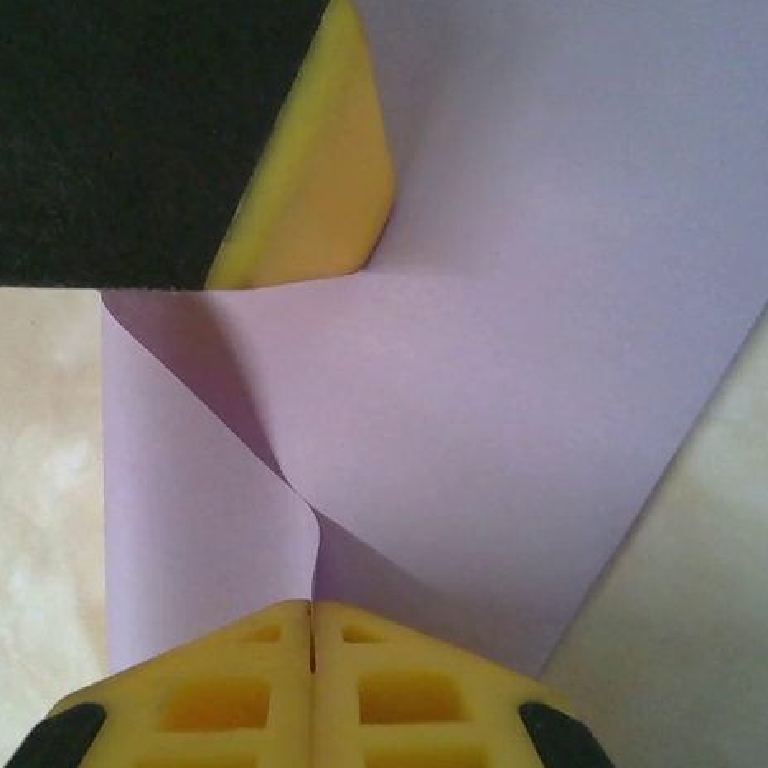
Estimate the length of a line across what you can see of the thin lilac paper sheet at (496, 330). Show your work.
Actual span ≈ 10.9 cm
Edge pixels: (106, 330), (749, 330)
Apparent span = 749 − 106 = 643 px
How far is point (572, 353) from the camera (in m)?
0.09
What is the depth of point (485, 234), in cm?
9.7
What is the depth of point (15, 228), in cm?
6.3
